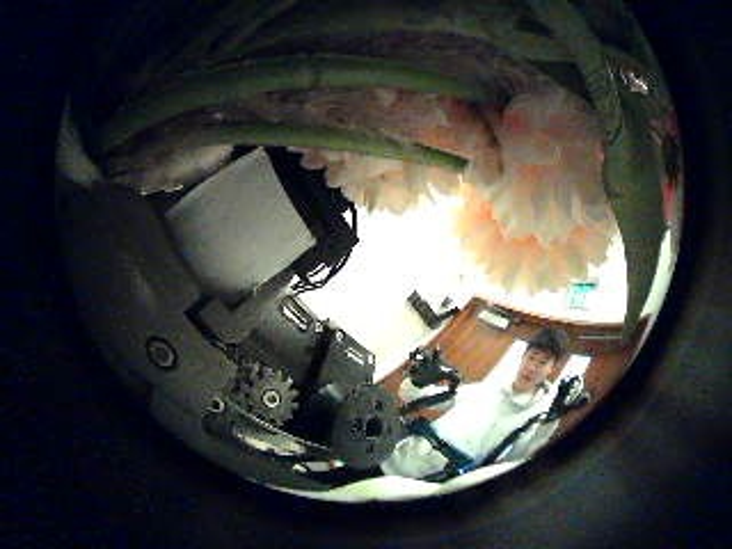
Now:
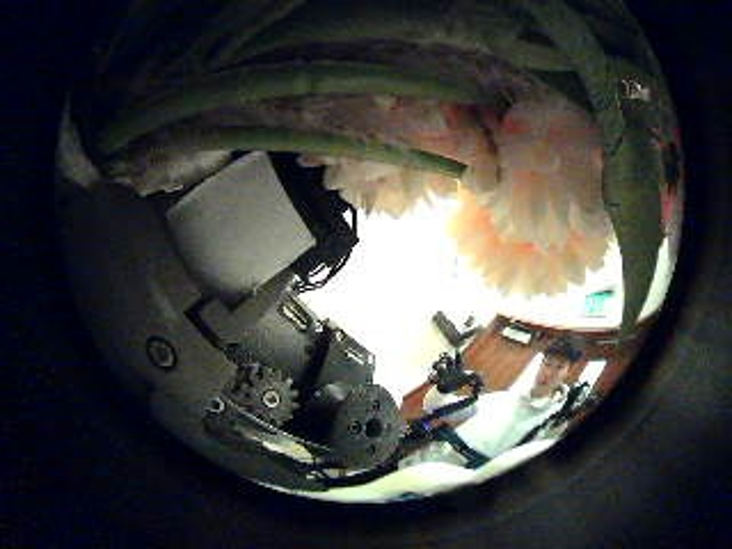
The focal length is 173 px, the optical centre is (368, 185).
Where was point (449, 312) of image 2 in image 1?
[425, 292]
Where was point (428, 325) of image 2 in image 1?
[404, 307]
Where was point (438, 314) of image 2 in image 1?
[413, 294]
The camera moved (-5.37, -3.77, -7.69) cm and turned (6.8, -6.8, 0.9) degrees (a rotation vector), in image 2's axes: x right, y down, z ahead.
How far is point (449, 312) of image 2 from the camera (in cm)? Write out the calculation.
Match in image 1: (425, 292)
Lens distortion: too large to triangulate
Depth ≈ 112.2 cm
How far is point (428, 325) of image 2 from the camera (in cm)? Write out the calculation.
Match in image 1: (404, 307)
Lens distortion: too large to triangulate
Depth ≈ 106.8 cm
